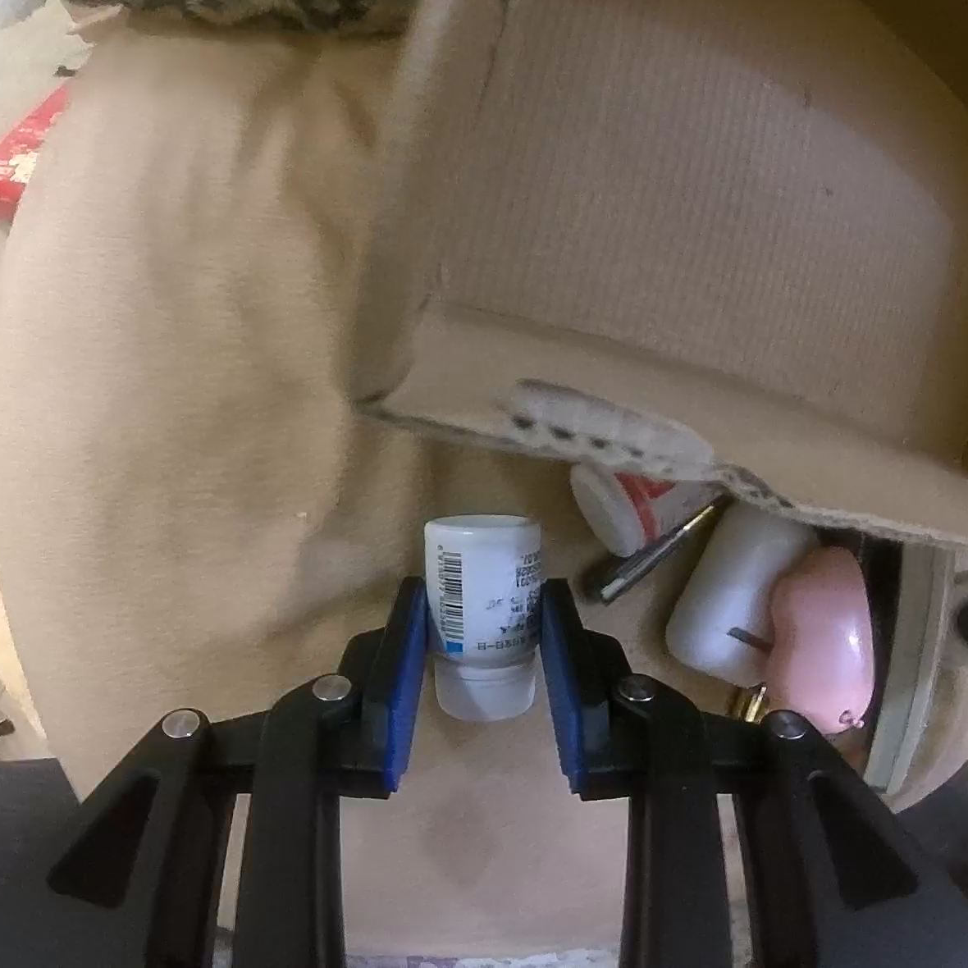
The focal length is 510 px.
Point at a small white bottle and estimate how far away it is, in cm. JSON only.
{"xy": [484, 549], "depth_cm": 9.9}
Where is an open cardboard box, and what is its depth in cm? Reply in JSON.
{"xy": [695, 173], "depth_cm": 12.2}
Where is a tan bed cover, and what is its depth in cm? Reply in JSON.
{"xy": [160, 311], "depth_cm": 11.3}
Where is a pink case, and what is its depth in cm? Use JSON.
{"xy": [817, 624], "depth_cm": 11.0}
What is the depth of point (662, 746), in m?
0.062
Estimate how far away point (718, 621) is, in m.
0.121
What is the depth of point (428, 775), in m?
0.120
